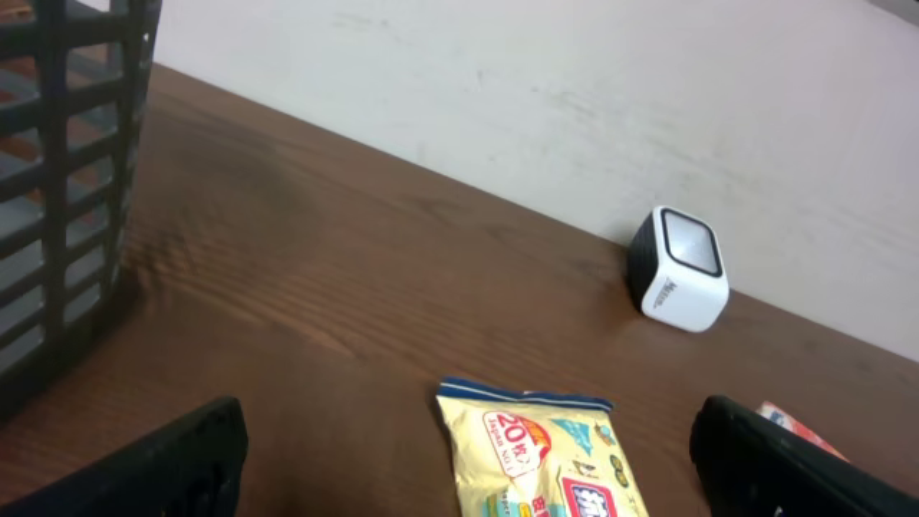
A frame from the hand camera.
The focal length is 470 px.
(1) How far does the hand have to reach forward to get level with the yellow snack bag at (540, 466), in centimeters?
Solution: 10.7 cm
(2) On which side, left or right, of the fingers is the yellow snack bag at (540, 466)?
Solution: right
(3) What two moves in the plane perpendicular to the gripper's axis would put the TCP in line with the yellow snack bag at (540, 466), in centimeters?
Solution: 4.3 cm right and 13.9 cm down
